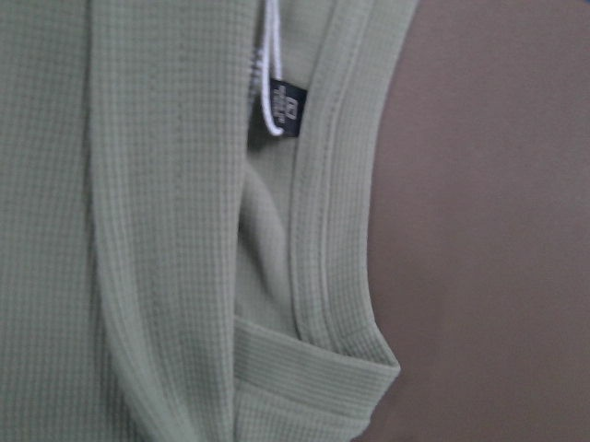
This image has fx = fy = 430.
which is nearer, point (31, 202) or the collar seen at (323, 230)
point (31, 202)
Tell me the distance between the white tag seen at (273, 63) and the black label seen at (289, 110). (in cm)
roughly 1.5 centimetres
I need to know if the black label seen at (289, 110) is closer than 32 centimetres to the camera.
yep
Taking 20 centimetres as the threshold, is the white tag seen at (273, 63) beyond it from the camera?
nope
